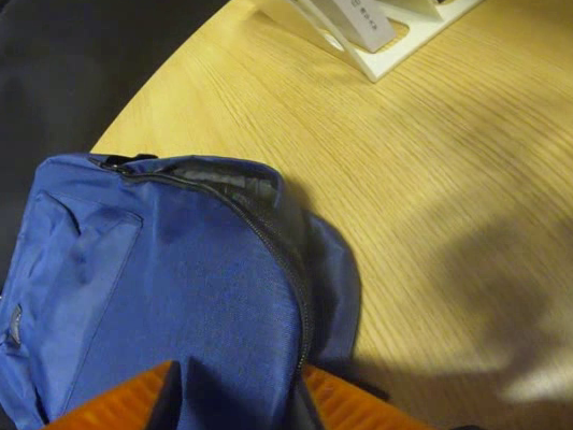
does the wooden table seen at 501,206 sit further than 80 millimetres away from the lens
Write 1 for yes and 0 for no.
1

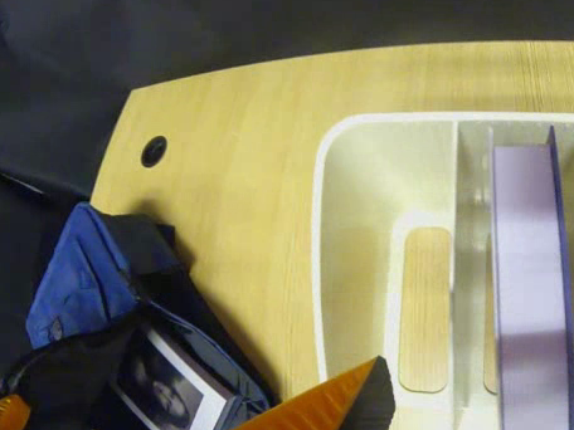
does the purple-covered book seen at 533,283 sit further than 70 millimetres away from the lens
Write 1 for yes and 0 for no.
1

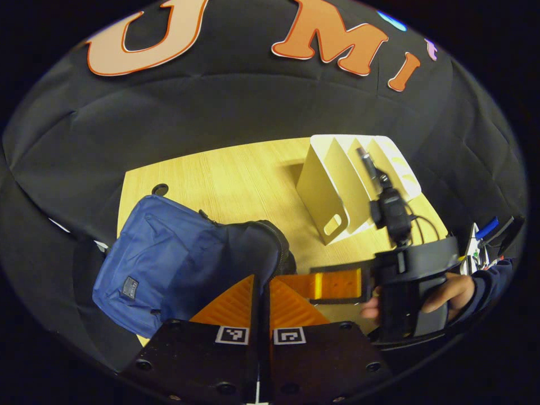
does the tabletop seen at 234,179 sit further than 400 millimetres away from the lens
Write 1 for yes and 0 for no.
1

